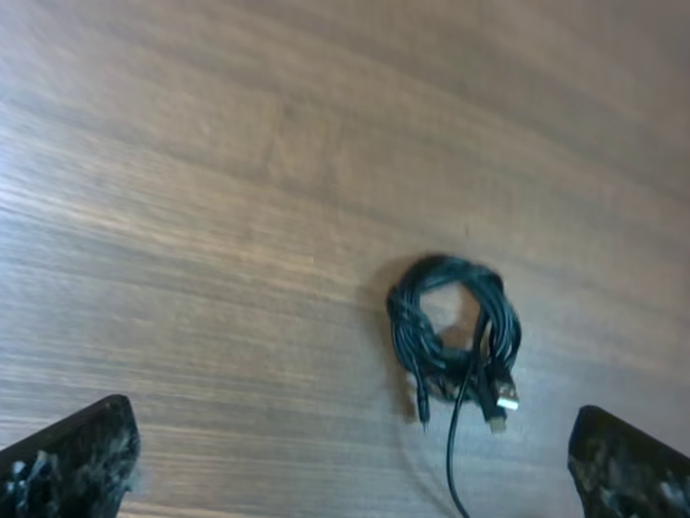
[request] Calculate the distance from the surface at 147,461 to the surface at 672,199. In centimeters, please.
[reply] Roughly 43.6 cm.
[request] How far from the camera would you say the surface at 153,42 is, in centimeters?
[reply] Roughly 24.3 cm.
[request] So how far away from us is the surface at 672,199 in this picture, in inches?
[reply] Roughly 15.3 in.
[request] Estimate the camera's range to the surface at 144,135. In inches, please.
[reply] Roughly 9.4 in.
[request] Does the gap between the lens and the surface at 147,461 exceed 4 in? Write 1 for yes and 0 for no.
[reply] 1
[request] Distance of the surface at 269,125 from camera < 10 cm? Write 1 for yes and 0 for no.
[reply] 0
